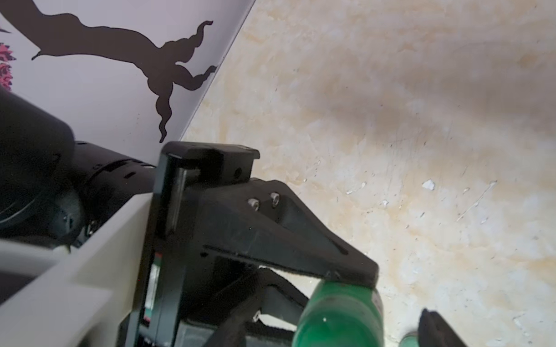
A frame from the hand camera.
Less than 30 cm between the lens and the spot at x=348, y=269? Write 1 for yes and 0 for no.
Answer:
1
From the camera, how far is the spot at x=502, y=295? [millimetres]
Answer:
The depth of the spot at x=502, y=295 is 272 mm.
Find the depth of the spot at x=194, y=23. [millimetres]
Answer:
The camera is separated from the spot at x=194, y=23 by 615 mm.
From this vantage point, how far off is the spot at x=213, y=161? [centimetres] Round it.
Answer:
The spot at x=213, y=161 sits 15 cm from the camera.
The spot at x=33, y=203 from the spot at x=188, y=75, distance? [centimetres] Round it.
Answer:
In the real scene, the spot at x=33, y=203 and the spot at x=188, y=75 are separated by 52 cm, point to point.
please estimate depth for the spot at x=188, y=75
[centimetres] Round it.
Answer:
Measured from the camera, the spot at x=188, y=75 is 65 cm away.
